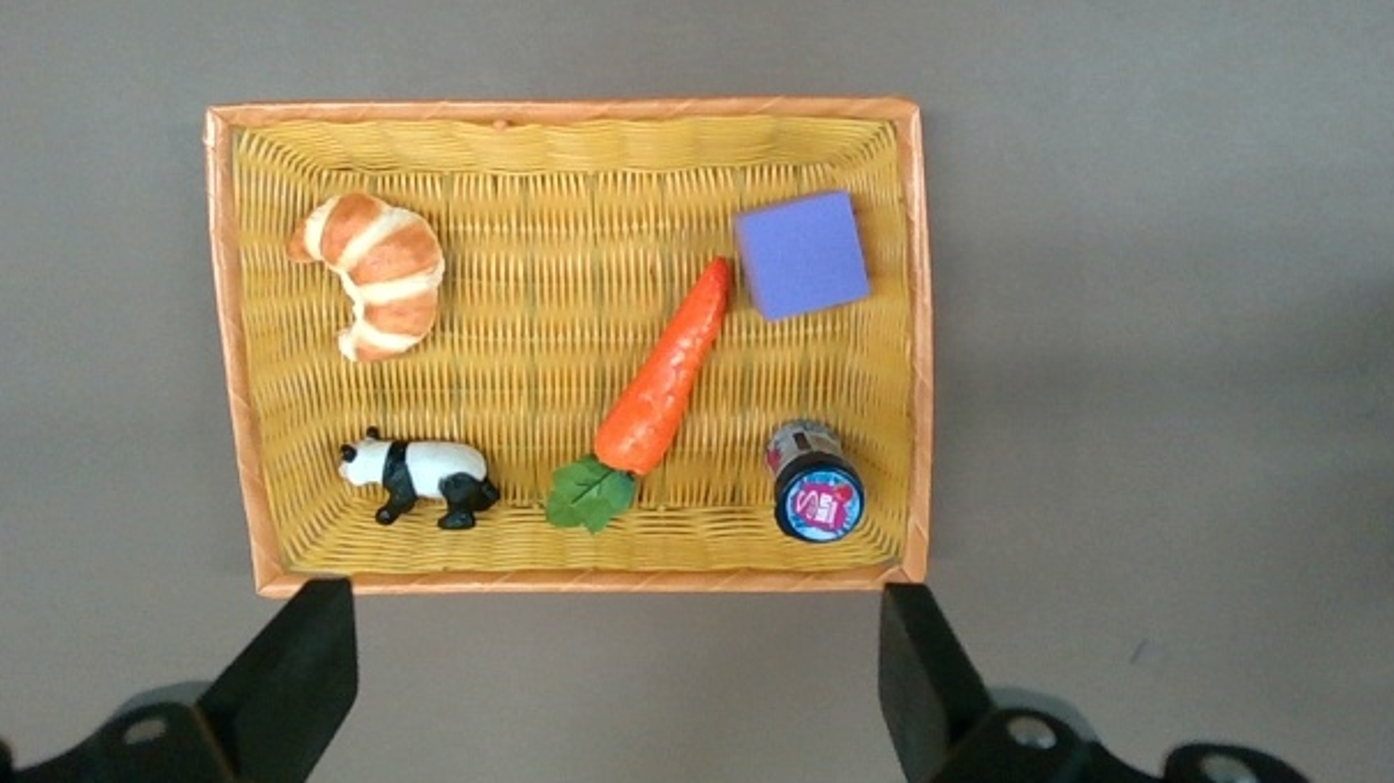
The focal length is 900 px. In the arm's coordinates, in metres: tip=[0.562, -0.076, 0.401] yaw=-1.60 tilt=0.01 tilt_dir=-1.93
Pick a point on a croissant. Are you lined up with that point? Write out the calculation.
Croissant: at (385, 259)
Where the gripper would land: (651, 339)
Offset right in the image ≈ -0.149 m
Offset up in the image ≈ 0.057 m
Image right, in the arm's axes = (cos(yaw), sin(yaw)) = (cos(-1.60), sin(-1.60)) = (-0.029, -1.000)
Image up, in the arm's axes = (-sin(yaw), cos(yaw)) = (1.000, -0.029)
Move = offset right × image right + offset up × image up = -0.149 × (-0.029, -1.000) + 0.057 × (1.000, -0.029) = (0.061, 0.147) m
Goal = tip + move = (0.562, -0.076) + (0.061, 0.147) = (0.623, 0.071) m
Length of the move = √(0.061² + 0.147²) = 0.159 m
Lined up (within 0.02 m)? 0.159 ≥ 0.02, so no
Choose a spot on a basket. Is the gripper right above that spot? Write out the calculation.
Basket: at (581, 217)
Where the gripper would land: (651, 339)
Offset right in the image ≈ -0.041 m
Offset up in the image ≈ 0.077 m
Image right, in the arm's axes = (cos(yaw), sin(yaw)) = (cos(-1.60), sin(-1.60)) = (-0.029, -1.000)
Image up, in the arm's axes = (-sin(yaw), cos(yaw)) = (1.000, -0.029)
Move = offset right × image right + offset up × image up = -0.041 × (-0.029, -1.000) + 0.077 × (1.000, -0.029) = (0.078, 0.039) m
Goal = tip + move = (0.562, -0.076) + (0.078, 0.039) = (0.640, -0.037) m
Length of the move = √(0.078² + 0.039²) = 0.087 m
Lined up (within 0.02 m)? 0.087 ≥ 0.02, so no
